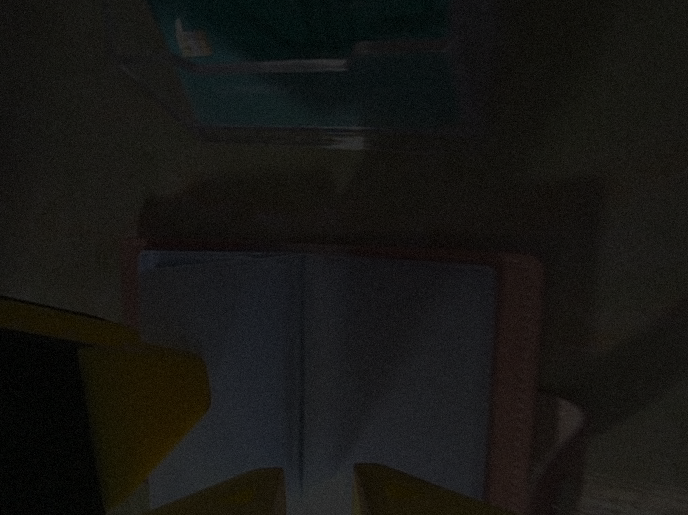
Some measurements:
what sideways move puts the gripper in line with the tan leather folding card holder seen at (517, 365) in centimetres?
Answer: right 6.1
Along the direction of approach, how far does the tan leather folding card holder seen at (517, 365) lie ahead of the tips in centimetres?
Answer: 6.5
